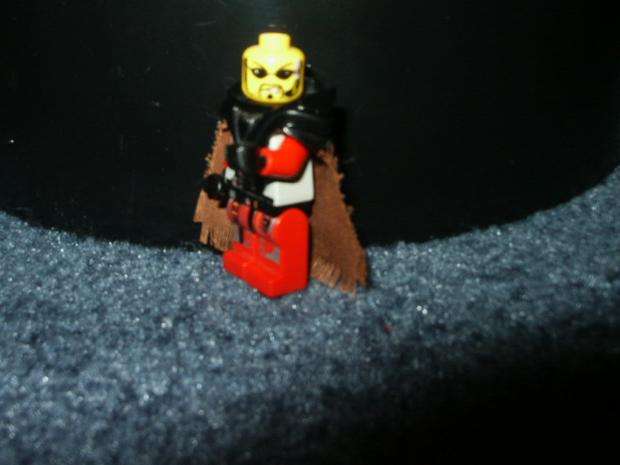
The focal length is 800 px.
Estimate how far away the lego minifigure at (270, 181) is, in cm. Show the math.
Edges: (247, 47), (294, 291)
Actual size ≈ 4.2 cm
Size in pixels = √((294 - 247)² + (291 - 47)²) = 248 px
Depth = focal length · actual size / size in pixels = 800 · 4.2 / 248 = 13.5 cm
